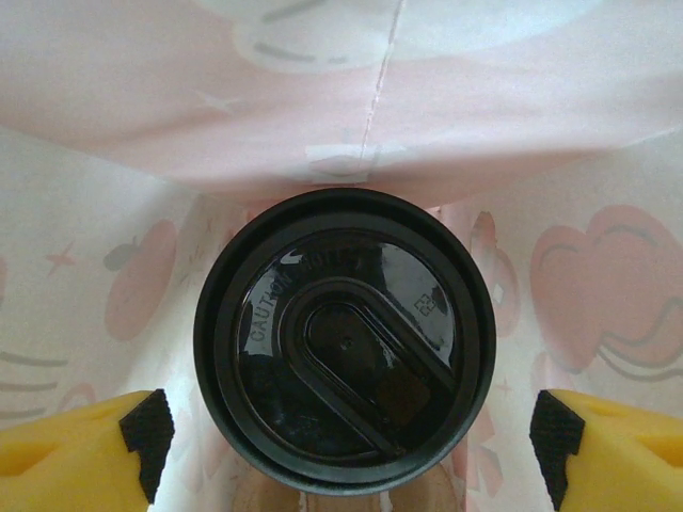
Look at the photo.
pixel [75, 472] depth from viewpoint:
64 mm
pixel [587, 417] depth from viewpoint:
75 mm
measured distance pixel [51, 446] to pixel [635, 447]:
95 mm
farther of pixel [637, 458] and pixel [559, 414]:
pixel [559, 414]
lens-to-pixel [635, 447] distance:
65 mm
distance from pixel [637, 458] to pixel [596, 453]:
10 mm
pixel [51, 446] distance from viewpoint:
71 mm
